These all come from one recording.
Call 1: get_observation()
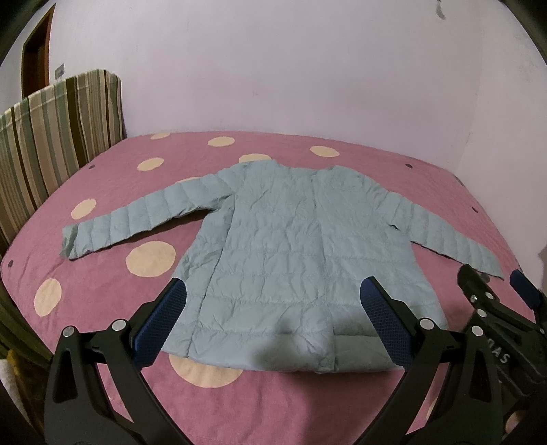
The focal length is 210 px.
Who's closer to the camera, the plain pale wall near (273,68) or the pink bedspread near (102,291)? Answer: the pink bedspread
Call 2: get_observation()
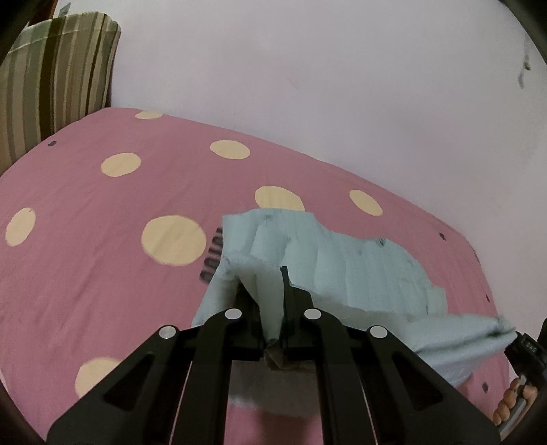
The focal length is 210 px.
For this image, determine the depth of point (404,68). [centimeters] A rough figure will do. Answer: ~40 cm
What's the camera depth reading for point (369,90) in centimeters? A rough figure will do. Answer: ~48 cm
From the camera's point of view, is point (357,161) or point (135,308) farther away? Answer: point (357,161)
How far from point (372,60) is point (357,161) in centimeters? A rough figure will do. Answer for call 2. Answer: ~34 cm
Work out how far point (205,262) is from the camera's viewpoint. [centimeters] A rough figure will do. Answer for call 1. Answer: ~33 cm
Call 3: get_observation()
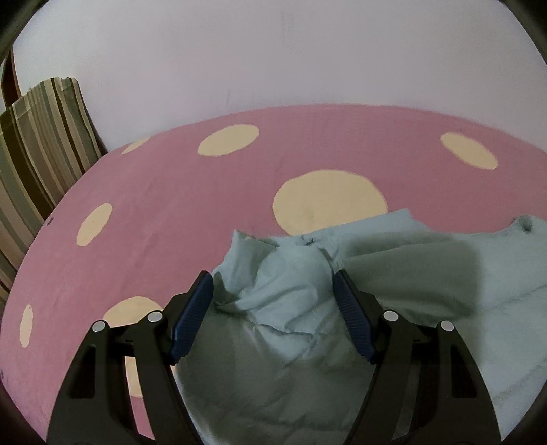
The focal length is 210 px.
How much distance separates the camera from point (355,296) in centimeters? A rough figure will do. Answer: ~9 cm
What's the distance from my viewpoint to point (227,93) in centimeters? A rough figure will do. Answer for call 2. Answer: ~57 cm
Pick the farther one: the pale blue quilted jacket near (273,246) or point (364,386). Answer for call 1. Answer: the pale blue quilted jacket near (273,246)
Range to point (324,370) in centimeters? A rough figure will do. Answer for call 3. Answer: ~9 cm
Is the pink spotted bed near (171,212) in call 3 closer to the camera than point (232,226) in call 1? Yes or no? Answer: yes
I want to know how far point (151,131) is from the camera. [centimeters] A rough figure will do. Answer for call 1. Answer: ~92 cm
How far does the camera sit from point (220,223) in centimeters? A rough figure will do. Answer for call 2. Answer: ~36 cm
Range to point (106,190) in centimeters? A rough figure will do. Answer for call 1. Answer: ~52 cm
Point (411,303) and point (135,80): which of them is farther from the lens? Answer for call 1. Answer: point (135,80)
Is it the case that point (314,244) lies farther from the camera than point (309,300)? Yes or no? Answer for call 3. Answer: yes
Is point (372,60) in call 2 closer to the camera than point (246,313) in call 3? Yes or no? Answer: no
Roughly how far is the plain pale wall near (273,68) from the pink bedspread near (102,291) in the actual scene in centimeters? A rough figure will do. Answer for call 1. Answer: ~90 cm
